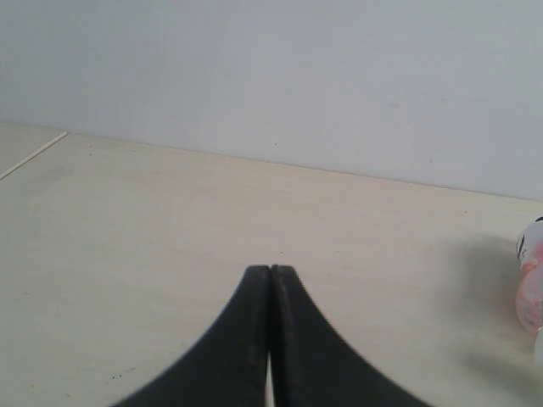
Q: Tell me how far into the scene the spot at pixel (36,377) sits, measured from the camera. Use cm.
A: 30.8 cm or so.
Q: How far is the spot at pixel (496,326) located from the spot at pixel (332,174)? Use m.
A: I get 0.336 m.
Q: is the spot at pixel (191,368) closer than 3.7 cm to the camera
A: No
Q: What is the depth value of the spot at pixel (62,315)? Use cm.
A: Approximately 36.3 cm.
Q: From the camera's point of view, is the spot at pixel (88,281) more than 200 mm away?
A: Yes
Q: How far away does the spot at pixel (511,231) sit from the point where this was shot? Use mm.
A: About 588 mm from the camera.
